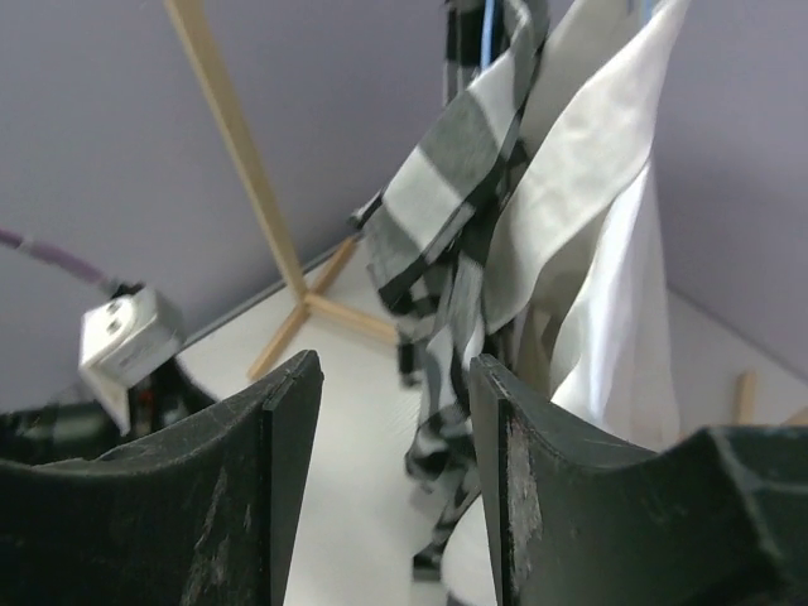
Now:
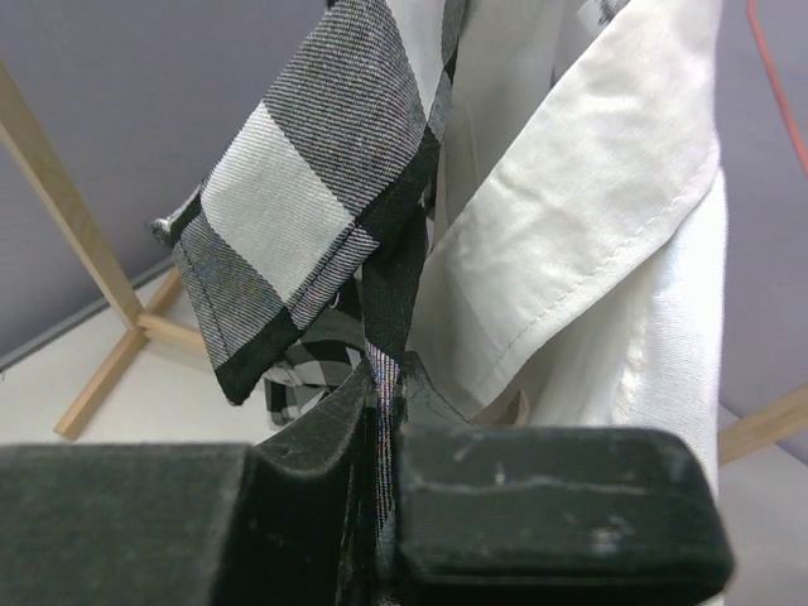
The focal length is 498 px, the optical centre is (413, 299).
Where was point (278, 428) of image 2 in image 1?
[404, 388]
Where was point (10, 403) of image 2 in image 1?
[217, 354]
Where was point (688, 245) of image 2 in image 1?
[627, 211]
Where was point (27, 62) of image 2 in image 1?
[246, 111]
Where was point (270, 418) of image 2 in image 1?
[399, 379]
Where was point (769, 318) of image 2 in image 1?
out of view
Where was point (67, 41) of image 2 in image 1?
[271, 94]
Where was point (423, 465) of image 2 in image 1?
on the gripper
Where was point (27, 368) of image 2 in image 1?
[228, 330]
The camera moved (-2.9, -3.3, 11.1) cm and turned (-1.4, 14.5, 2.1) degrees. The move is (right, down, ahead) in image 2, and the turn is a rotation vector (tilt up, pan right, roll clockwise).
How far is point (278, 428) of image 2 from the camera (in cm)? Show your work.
Match in image 1: (404, 388)
Lens distortion: small
With the camera's turn undone = (404, 388) rotated by (1.4, -14.5, -2.1) degrees = (278, 381)
Shift in y = 381 - 428 = -47 px
Pixels from centre = 381 - 299 = 82 px
Depth = (focal length * move down - pixels from centre * move ahead) / shift = (498 * (-3.3) - 82 * 11.1) / (-47) = (-1643.4 - 910.2) / (-47) = -2553.6 / (-47) = 54.3 cm
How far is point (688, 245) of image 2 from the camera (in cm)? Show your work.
Match in image 1: (627, 211)
Lens distortion: small
With the camera's turn undone = (627, 211) rotated by (1.4, -14.5, -2.1) degrees = (487, 200)
Shift in x = 487 - 688 = -201 px
Pixels from centre = 487 - 413 = 74 px
Depth = (focal length * move right - pixels from centre * move ahead) / shift = (498 * (-2.9) - 74 * 11.1) / (-201) = (-1444.2 - 821.4) / (-201) = -2265.6 / (-201) = 11.3 cm
